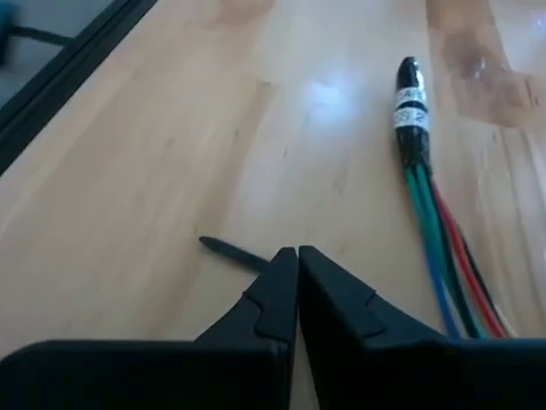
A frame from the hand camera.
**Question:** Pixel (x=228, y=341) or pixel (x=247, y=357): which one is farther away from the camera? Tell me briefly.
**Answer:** Pixel (x=228, y=341), I'd say.

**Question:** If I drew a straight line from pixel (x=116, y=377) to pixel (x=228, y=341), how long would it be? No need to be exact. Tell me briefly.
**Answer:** Looks like 25 millimetres.

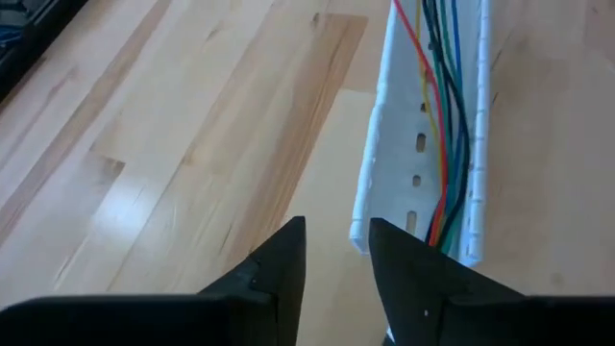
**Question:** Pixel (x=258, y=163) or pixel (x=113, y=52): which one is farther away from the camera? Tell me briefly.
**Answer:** Pixel (x=113, y=52), I'd say.

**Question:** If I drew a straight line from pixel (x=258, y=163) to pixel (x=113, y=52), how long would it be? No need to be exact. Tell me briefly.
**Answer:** Looks like 212 millimetres.

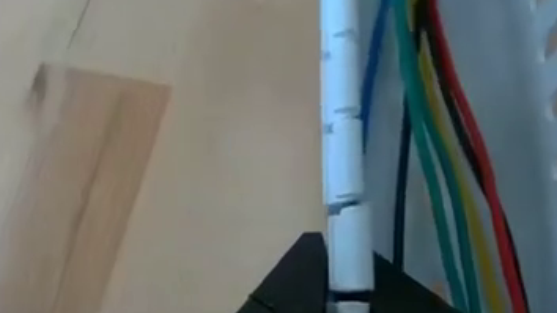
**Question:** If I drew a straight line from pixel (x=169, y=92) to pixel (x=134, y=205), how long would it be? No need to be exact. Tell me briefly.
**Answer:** Looks like 39 millimetres.

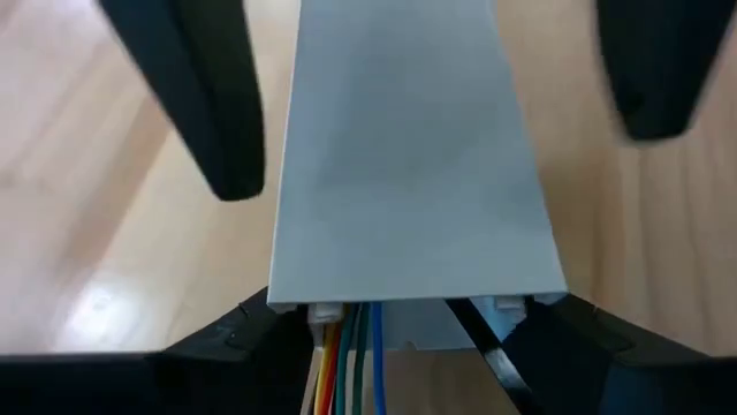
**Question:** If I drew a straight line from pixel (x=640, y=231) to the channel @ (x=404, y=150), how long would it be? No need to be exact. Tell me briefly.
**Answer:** Looks like 102 millimetres.

